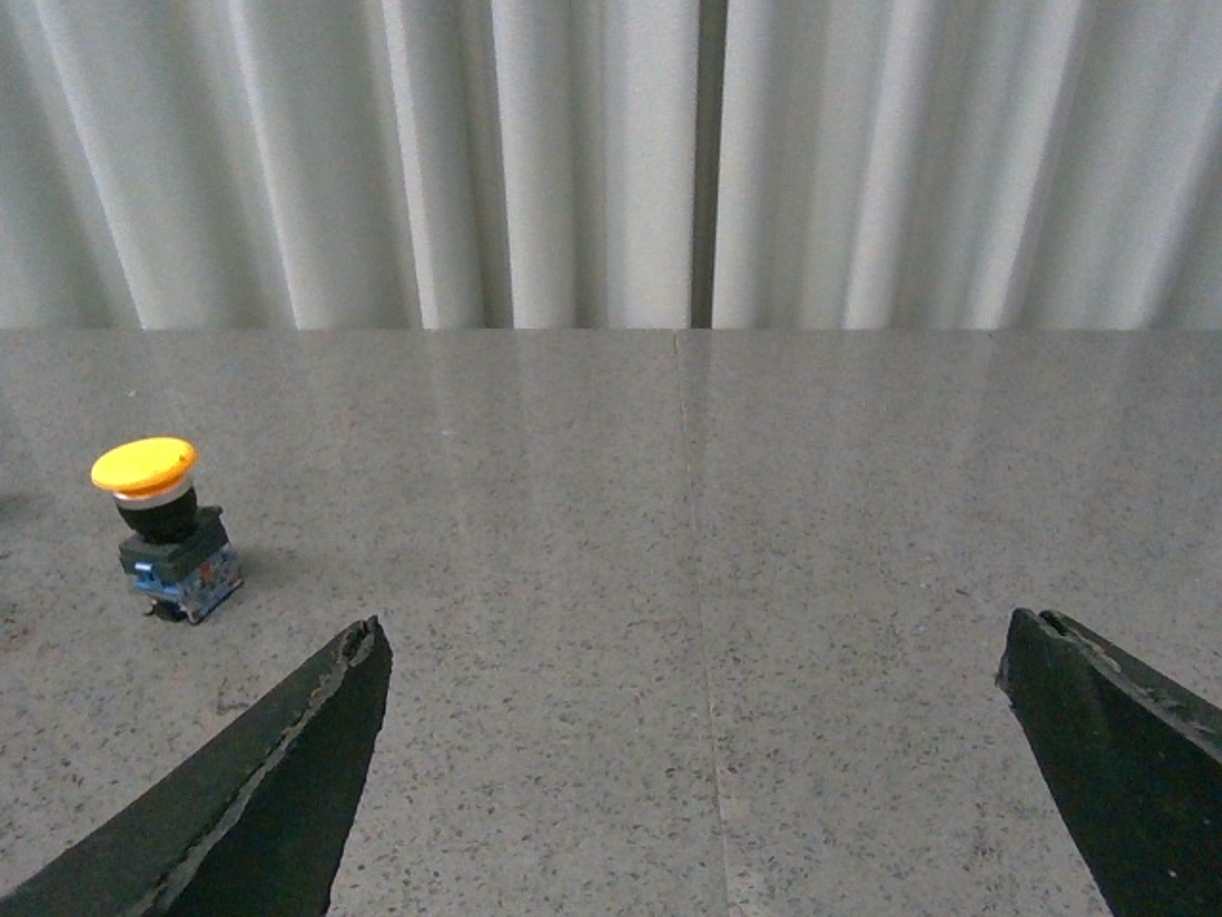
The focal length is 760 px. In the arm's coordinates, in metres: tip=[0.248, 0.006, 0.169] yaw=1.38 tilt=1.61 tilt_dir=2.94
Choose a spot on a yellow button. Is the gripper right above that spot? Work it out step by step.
Yellow button: at (146, 467)
Spot straight below the gripper: below the picture
Error right in the picture ~ -0.201 m
Error up in the picture ~ 0.196 m
Picture right, in the arm's axes = (cos(yaw), sin(yaw)) = (cos(1.38), sin(1.38)) = (0.190, 0.982)
Picture up, in the arm's axes = (-sin(yaw), cos(yaw)) = (-0.982, 0.190)
Move = error right * picture right + error up * picture up = -0.201 * (0.190, 0.982) + 0.196 * (-0.982, 0.190) = (-0.231, -0.160) m
Target = tip + move = (0.248, 0.006) + (-0.231, -0.160) = (0.017, -0.154) m
Distance to move = sqrt((-0.231)**2 + (-0.160)**2) = 0.281 m
Lined up (within 0.02 m)? 0.281 >= 0.02, so no
